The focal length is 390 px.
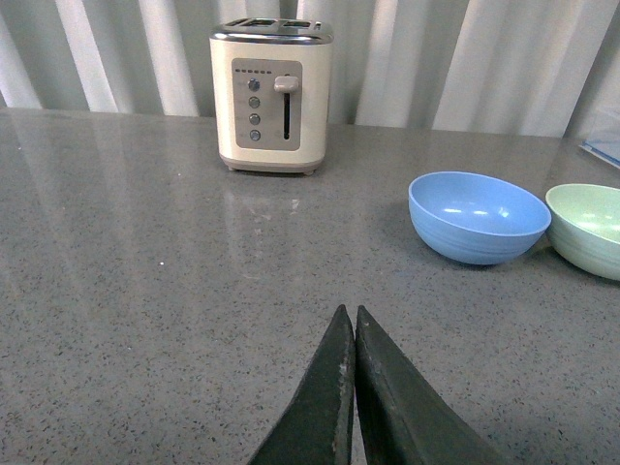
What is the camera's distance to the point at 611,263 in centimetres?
34.1

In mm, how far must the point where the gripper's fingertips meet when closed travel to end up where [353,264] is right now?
279

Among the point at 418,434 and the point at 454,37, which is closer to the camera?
the point at 418,434

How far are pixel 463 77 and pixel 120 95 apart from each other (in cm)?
67.4

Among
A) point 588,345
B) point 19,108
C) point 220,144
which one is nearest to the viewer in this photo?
point 588,345

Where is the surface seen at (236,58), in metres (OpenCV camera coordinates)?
(-0.087, -0.213, 0.457)

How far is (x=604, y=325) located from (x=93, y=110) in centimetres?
92.1

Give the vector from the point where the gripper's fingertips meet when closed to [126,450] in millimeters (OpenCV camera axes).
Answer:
(-114, 101, 118)

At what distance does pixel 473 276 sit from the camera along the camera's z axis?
14.55 inches

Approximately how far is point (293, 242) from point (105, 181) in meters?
0.293

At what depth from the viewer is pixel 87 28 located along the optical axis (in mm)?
695

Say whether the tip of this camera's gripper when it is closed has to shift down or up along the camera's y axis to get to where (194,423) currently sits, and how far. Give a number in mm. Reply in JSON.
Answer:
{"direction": "down", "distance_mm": 92}

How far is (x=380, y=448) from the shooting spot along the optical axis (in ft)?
0.243

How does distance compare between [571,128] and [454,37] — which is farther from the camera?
[571,128]

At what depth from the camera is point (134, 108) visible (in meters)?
0.804

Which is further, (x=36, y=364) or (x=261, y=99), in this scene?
(x=261, y=99)

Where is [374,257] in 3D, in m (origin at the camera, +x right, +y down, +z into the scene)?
(0.065, 0.019, 0.391)

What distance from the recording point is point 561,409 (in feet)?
0.831

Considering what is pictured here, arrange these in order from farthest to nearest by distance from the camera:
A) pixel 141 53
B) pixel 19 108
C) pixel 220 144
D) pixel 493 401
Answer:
1. pixel 19 108
2. pixel 141 53
3. pixel 220 144
4. pixel 493 401

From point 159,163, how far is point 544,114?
0.723m

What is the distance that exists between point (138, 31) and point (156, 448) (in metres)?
0.756

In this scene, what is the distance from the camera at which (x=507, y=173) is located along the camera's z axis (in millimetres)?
600

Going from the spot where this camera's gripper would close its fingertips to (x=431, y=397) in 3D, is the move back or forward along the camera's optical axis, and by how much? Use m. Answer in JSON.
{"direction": "back", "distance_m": 0.034}

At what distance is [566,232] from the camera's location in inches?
14.18

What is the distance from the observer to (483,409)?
0.824ft

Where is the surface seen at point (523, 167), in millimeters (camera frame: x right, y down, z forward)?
(352, -117, 633)

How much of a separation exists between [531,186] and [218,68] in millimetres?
466
